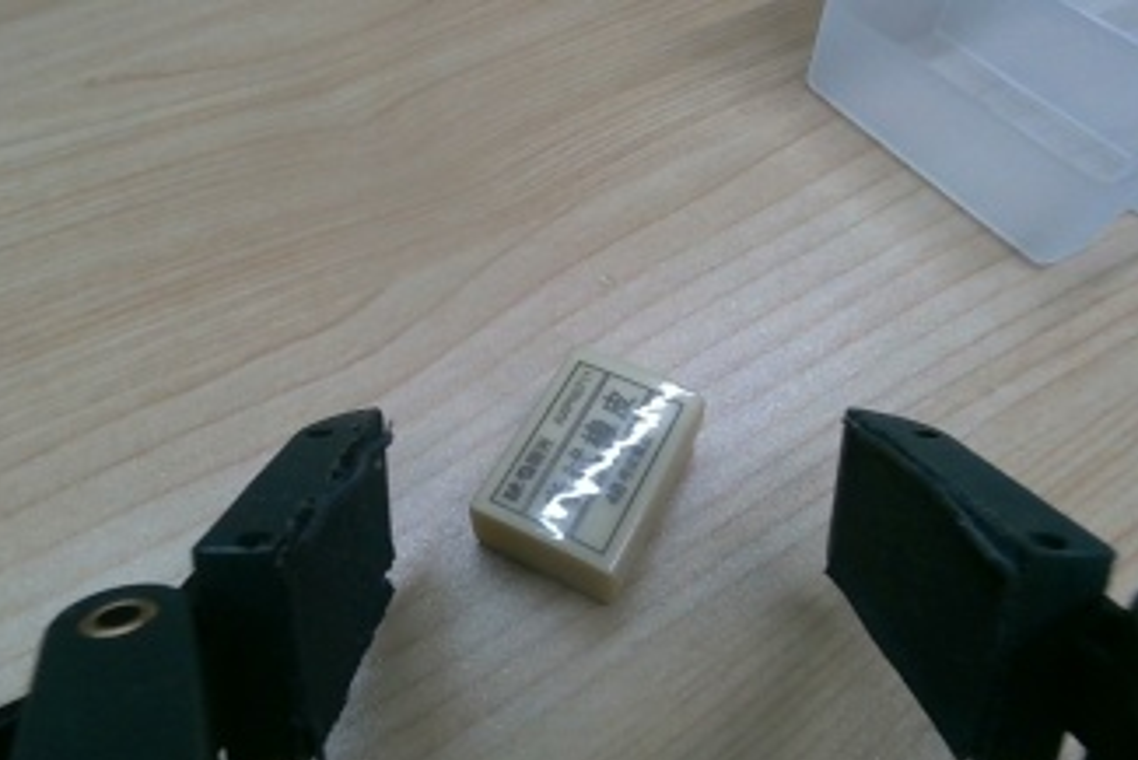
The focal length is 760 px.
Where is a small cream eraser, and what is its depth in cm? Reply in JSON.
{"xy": [572, 495], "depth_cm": 10.5}
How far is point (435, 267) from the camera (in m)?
0.145
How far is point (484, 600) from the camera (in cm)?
11.0
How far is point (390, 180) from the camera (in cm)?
15.9
